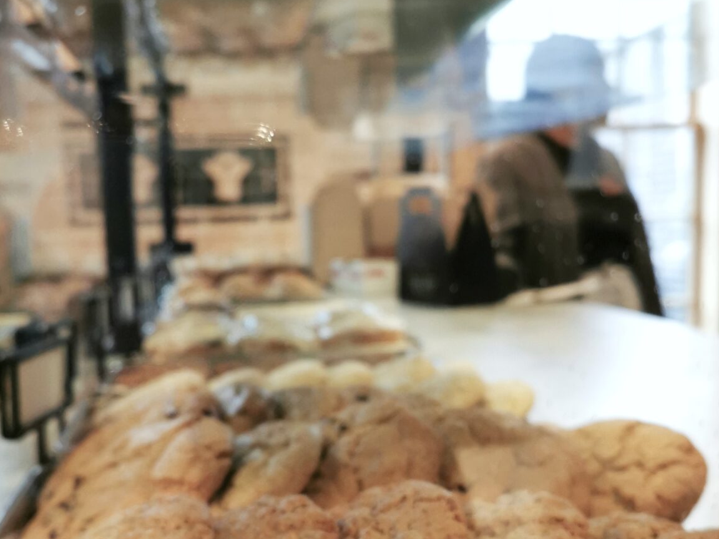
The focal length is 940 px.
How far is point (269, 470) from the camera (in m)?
0.39
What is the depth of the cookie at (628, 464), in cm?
39.3
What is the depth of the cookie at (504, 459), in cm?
38.3
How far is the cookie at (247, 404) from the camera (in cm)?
49.8
